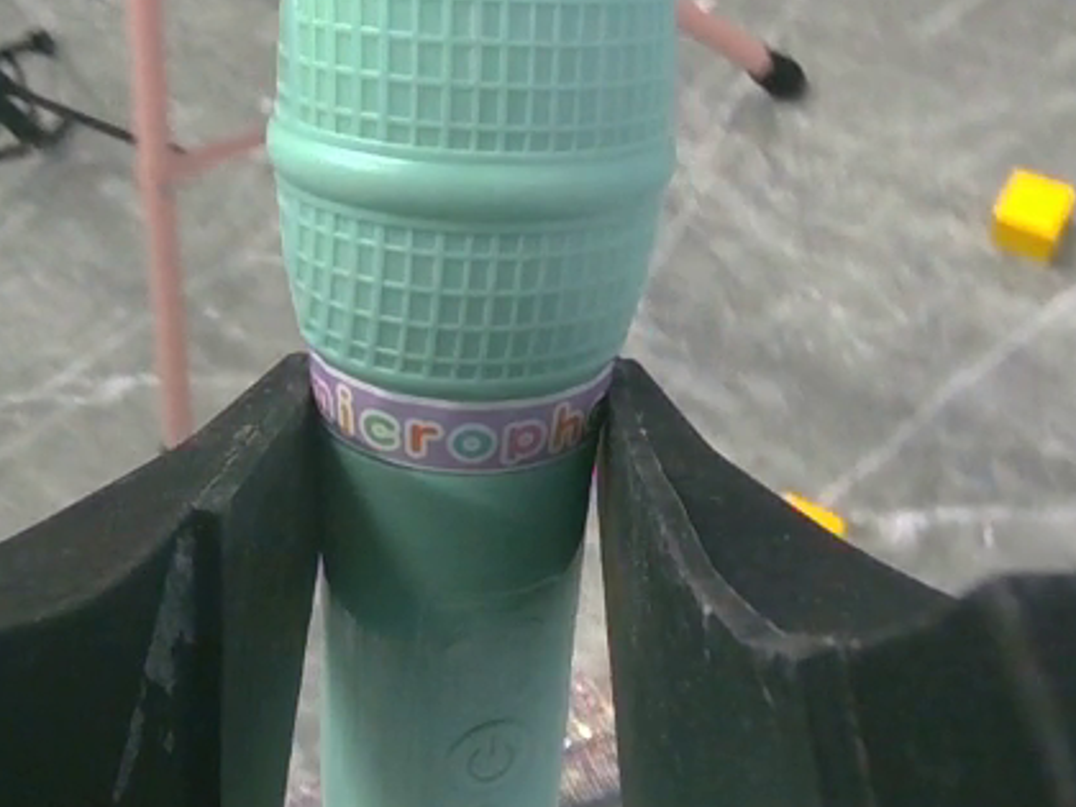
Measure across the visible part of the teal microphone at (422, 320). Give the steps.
Physical size ≈ 3.6 cm
Edge pixels: (298, 320), (631, 320)
Size in the image = 631 - 298 = 333 px
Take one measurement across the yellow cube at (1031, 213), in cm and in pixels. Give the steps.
Physical size ≈ 3.5 cm
Edge pixels: (1018, 255), (1044, 175)
Size in the image = √((1044 - 1018)² + (255 - 175)²) = 84 px
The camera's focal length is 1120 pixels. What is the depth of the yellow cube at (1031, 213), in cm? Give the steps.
Distance from the camera = focal length × physical size / size in the image = 1120 × 3.5 / 84 = 46.7 cm
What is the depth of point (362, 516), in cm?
12.7
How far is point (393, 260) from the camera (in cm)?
10.9
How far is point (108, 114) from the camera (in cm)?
68.2
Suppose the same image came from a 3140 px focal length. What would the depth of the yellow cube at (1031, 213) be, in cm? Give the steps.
Distance from the camera = focal length × physical size / size in the image = 3140 × 3.5 / 84 = 130.8 cm
